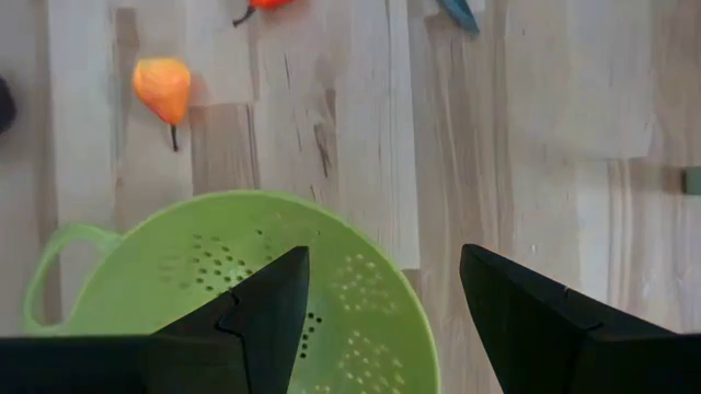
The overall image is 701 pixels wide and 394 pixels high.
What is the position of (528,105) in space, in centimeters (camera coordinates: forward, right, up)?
(19.7, 9.6, 5.2)

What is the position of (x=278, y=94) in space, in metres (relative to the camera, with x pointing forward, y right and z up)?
(0.207, -0.046, 0.061)

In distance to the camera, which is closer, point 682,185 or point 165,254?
point 165,254

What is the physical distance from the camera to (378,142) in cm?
20.3

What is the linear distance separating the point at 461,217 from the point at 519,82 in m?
0.082

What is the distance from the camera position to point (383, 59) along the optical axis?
203 millimetres

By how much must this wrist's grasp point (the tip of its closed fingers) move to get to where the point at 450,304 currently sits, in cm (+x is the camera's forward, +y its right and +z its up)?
(9.2, 4.3, -4.2)

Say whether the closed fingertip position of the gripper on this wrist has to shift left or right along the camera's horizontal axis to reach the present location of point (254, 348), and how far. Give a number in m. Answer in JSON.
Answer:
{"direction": "left", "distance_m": 0.029}

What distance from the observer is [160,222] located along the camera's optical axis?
0.156m

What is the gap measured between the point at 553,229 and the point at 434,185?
0.231 feet

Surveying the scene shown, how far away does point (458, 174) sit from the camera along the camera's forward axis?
7.88 inches

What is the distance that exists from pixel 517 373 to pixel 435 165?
137 mm

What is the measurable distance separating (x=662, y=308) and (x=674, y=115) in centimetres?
10.6

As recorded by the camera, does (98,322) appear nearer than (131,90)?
Yes

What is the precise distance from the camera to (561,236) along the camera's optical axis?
0.645ft

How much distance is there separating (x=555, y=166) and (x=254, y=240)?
0.168 m

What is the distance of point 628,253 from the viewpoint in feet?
0.637

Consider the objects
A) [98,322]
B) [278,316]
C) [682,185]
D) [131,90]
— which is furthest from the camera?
[131,90]

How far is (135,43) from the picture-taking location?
213 millimetres

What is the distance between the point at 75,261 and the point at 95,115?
91 mm

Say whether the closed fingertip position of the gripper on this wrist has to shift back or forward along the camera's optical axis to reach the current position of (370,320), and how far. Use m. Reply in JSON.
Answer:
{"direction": "forward", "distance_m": 0.071}

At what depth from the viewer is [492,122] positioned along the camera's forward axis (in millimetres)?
199

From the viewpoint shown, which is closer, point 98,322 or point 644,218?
point 98,322

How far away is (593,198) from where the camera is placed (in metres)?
0.195

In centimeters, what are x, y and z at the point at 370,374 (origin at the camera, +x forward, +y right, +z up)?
(18.4, 0.7, -9.2)

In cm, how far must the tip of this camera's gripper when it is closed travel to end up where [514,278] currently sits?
3.8

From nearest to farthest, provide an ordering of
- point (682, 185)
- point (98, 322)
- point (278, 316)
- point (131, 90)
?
point (278, 316) < point (98, 322) < point (682, 185) < point (131, 90)
